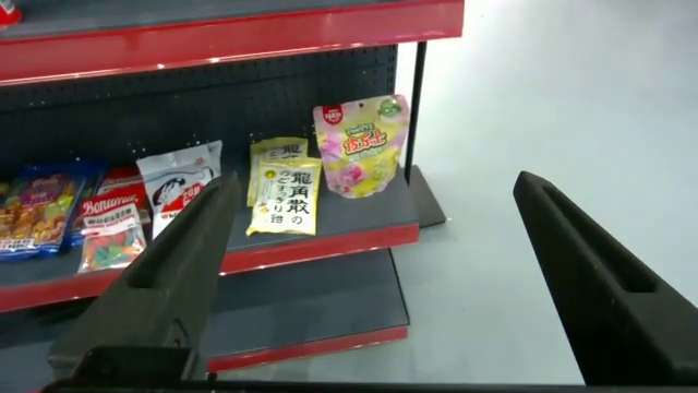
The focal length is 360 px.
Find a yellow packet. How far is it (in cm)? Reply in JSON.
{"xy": [285, 211], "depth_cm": 69.8}
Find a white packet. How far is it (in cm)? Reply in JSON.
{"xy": [178, 173], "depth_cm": 73.0}
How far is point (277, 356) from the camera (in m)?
0.999
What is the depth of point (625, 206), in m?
1.433
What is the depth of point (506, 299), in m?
1.156
